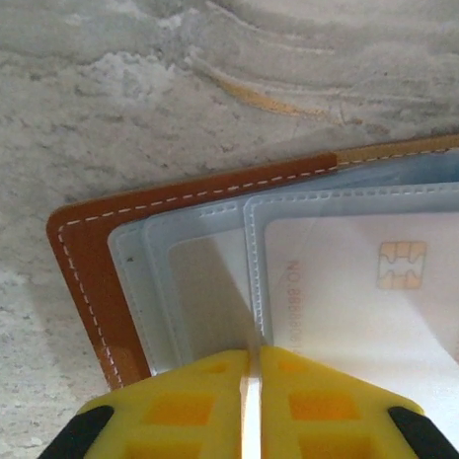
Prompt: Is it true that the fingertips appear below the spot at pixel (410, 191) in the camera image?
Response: yes

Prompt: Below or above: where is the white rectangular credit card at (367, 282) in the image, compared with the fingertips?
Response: above

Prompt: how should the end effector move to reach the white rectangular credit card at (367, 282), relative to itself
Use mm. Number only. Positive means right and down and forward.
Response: (24, -26, -2)

